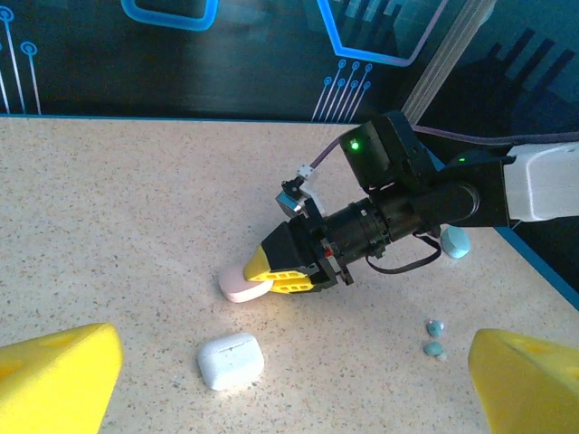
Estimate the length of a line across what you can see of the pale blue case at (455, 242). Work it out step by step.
Real size: about 5.0 cm
Edges: (446, 229), (464, 255)
Size in pixels = sqrt((464 - 446)^2 + (255 - 229)^2) = 32 px
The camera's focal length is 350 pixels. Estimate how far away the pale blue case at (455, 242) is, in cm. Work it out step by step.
Depth = focal length * real size / size in pixels = 350 * 5.0 / 32 = 54.7 cm
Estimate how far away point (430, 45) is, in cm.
77.3
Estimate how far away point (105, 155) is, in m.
0.489
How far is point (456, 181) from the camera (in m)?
0.302
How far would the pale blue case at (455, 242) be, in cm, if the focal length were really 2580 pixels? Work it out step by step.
Depth = focal length * real size / size in pixels = 2580 * 5.0 / 32 = 403.1 cm
